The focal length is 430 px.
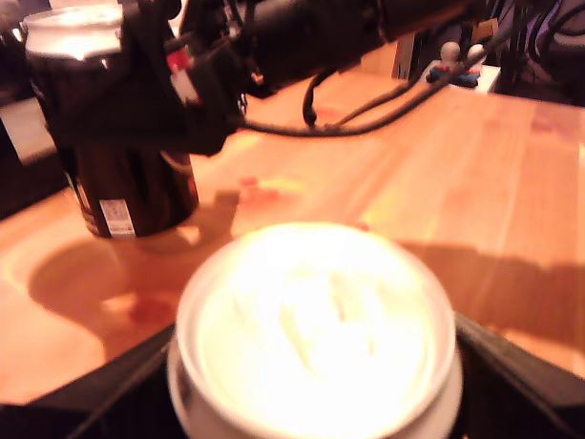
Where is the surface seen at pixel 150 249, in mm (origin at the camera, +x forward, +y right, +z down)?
(283, -92, 20)

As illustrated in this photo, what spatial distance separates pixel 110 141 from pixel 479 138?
14.10 inches

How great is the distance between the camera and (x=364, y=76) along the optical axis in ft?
1.988

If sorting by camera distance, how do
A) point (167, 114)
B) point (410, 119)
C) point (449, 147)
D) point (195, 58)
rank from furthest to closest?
point (410, 119)
point (449, 147)
point (167, 114)
point (195, 58)

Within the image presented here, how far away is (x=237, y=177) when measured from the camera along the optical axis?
365 millimetres

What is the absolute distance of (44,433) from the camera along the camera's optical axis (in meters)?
0.066

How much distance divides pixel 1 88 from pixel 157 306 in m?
0.182

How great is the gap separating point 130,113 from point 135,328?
111mm

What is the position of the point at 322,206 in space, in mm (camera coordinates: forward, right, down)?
(325, 22, -10)

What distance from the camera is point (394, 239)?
0.291 m

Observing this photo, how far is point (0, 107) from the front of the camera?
28.9 cm

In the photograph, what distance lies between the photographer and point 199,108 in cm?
15.7

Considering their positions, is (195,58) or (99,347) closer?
(195,58)

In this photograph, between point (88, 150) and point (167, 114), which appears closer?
point (167, 114)

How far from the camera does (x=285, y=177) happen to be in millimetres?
363

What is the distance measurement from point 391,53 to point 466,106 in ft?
0.615

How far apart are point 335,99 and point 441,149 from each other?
0.167 meters

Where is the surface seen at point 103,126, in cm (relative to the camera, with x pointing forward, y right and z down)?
(19.0, -8.2, -4.0)

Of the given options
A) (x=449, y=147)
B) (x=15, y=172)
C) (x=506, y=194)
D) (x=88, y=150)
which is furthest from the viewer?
(x=449, y=147)

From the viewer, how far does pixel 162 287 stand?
0.831 ft

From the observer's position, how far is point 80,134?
0.196 m

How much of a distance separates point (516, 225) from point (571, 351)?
112mm

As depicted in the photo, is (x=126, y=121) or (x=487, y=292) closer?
(x=126, y=121)
